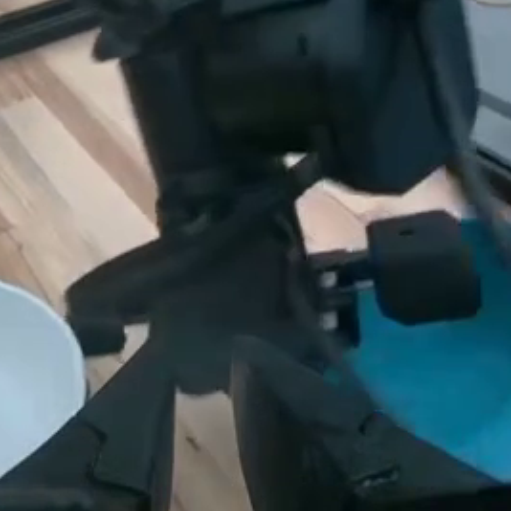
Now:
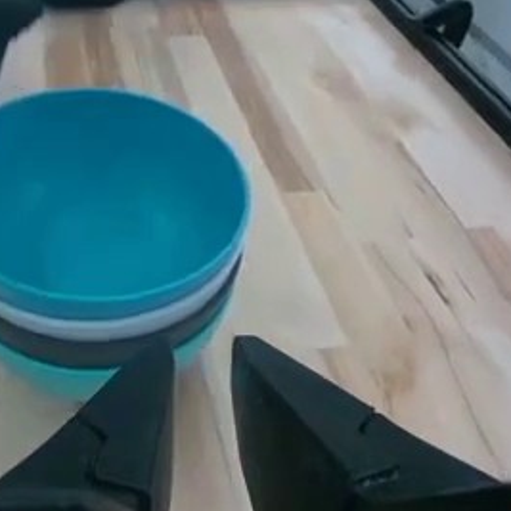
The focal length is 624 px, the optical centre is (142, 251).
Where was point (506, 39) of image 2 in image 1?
hidden
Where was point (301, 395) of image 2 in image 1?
on the gripper
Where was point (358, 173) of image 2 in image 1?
hidden
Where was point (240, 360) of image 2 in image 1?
on the gripper
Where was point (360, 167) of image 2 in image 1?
hidden
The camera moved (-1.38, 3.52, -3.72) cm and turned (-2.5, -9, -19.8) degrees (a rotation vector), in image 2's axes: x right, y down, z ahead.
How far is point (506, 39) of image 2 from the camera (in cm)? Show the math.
In image 1: hidden, so can't triangulate
Estimated depth ≈ 261.0 cm
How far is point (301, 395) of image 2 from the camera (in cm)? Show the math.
In image 1: it moves with the camera, so can't triangulate
Estimated depth ≈ 8.0 cm
